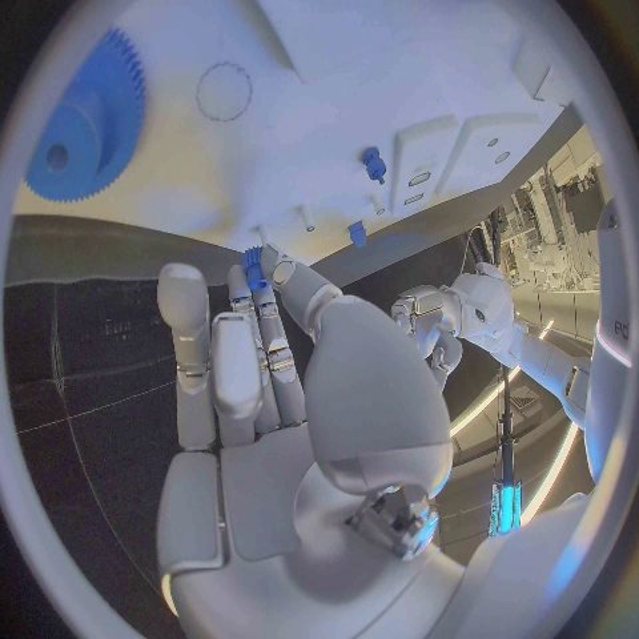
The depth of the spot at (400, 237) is 343 millimetres.
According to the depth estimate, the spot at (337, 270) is 435 millimetres from the camera.
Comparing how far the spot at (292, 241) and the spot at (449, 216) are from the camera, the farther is the spot at (449, 216).
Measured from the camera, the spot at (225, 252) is 165 millimetres away.
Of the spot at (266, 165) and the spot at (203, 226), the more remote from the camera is the spot at (203, 226).
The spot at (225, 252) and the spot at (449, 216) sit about 414 millimetres from each other.
